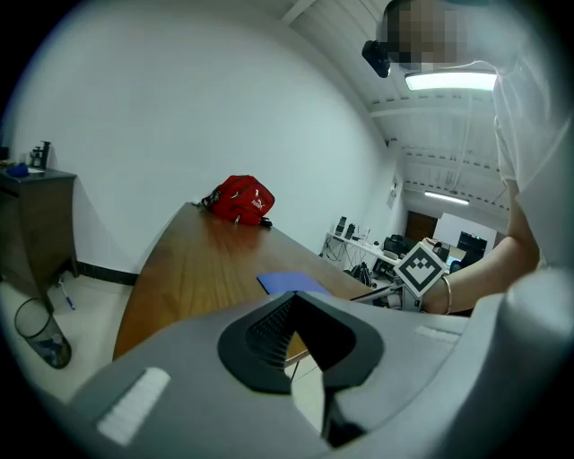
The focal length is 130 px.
Measured from the camera, the notebook seen at (291, 281) is 1.1 feet away.
The photo places the point at (392, 173) at a depth of 6.8 feet.
Straight-line distance, the point at (403, 272) to the notebook seen at (291, 281): 0.8 feet.
As far as I can tell, the point at (304, 203) is 4.4 feet from the camera.
The point at (382, 170) sits 7.1 feet from the camera.
With the point at (310, 119) set to zero depth, the point at (404, 248) sits at 5.1 feet.
Seen from the camera, the point at (403, 272) lies at a depth of 0.6 feet.
